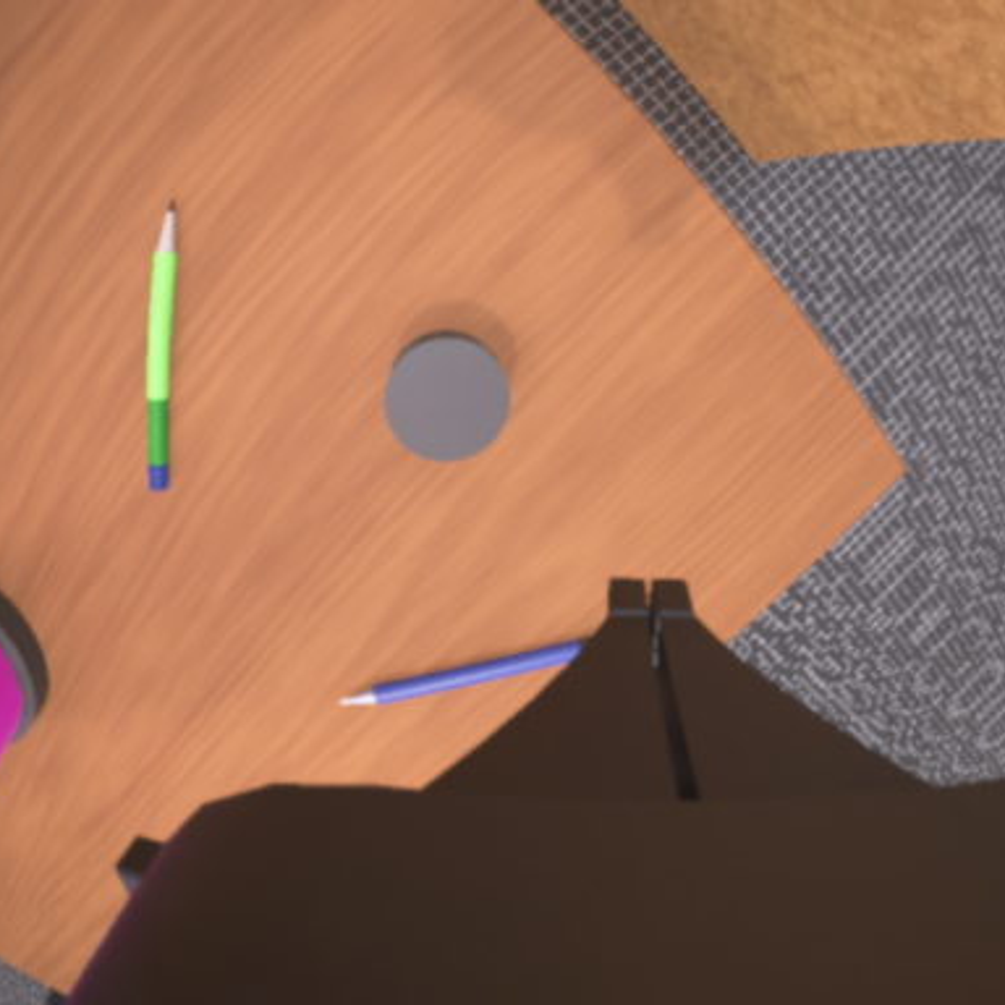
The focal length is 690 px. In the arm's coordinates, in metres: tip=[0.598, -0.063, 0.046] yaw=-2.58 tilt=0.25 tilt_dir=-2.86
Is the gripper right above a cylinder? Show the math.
Cylinder: pixel (446, 396)
Spot straight below the gripper: (542, 424)
Gap right in the picture ≈ -0.036 m
Gap up in the picture ≈ 0.018 m
Picture right, in the arm's axes = (cos(yaw), sin(yaw)) = (cos(-2.58), sin(-2.58)) = (-0.846, -0.533)
Picture up, in the arm's axes = (-sin(yaw), cos(yaw)) = (0.533, -0.846)
Move = gap right × picture right + gap up × picture up = -0.036 × (-0.846, -0.533) + 0.018 × (0.533, -0.846) = (0.040, 0.004) m
Goal = tip + move = (0.598, -0.063) + (0.040, 0.004) = (0.638, -0.059) m
Distance to move = √(0.040² + 0.004²) = 0.040 m
Lined up (within 0.02 m)? 0.040 ≥ 0.02, so no
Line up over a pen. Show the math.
Pen: pixel (469, 673)
Spot straight below the gripper: (542, 424)
Gap right in the picture ≈ -0.034 m
Gap up in the picture ≈ -0.104 m
Picture right, in the arm's axes = (cos(yaw), sin(yaw)) = (cos(-2.58), sin(-2.58)) = (-0.846, -0.533)
Picture up, in the arm's axes = (-sin(yaw), cos(yaw)) = (0.533, -0.846)
Move = gap right × picture right + gap up × picture up = -0.034 × (-0.846, -0.533) + (-0.104) × (0.533, -0.846) = (-0.027, 0.106) m
Goal = tip + move = (0.598, -0.063) + (-0.027, 0.106) = (0.571, 0.043) m
Distance to move = √((-0.027)² + 0.106²) = 0.109 m
Lined up to begin with (within 0.02 m)? 0.109 ≥ 0.02, so no
